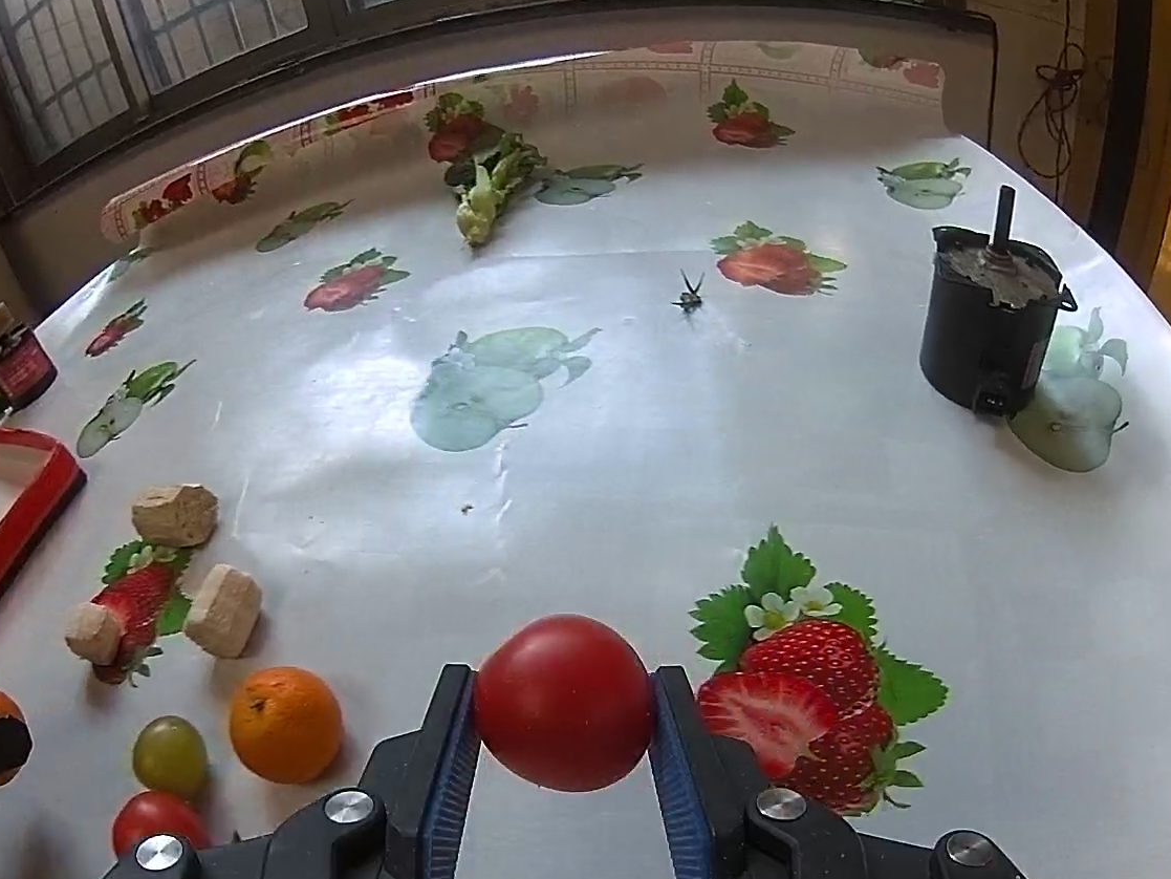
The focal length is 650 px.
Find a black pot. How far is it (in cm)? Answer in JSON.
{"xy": [981, 346], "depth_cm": 21.0}
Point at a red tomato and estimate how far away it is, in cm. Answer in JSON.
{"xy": [562, 702], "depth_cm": 9.9}
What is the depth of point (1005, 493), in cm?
20.0
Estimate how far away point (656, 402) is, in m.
0.263
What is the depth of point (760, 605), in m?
0.192
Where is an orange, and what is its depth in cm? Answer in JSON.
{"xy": [282, 715], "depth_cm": 16.3}
